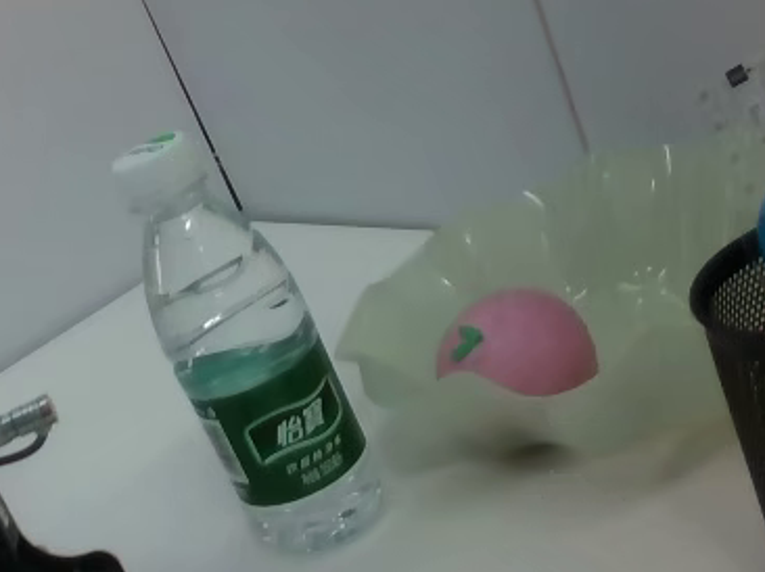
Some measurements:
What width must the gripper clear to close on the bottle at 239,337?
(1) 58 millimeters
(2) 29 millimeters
(1) 58 millimeters
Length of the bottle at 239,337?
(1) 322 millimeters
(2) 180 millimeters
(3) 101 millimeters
(2) 180 millimeters
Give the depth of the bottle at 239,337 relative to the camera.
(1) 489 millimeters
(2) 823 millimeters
(1) 489 millimeters
